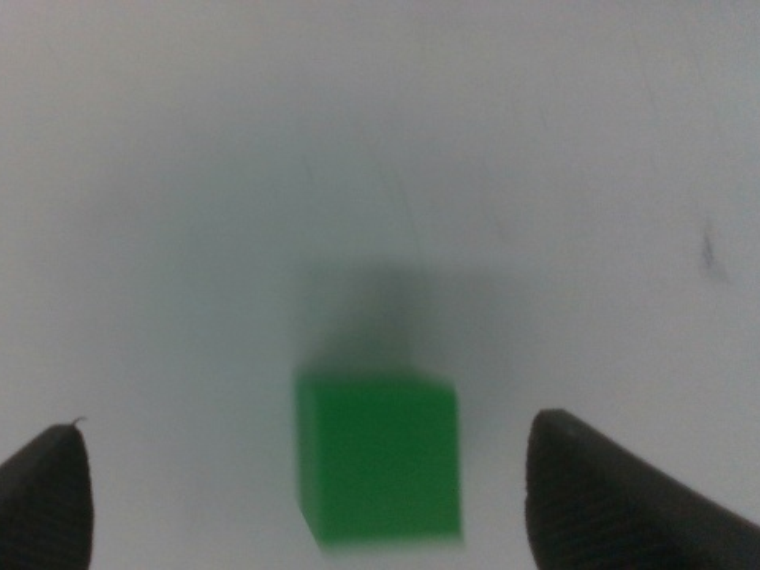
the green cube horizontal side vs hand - Right.
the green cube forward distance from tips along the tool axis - 10.4 centimetres.
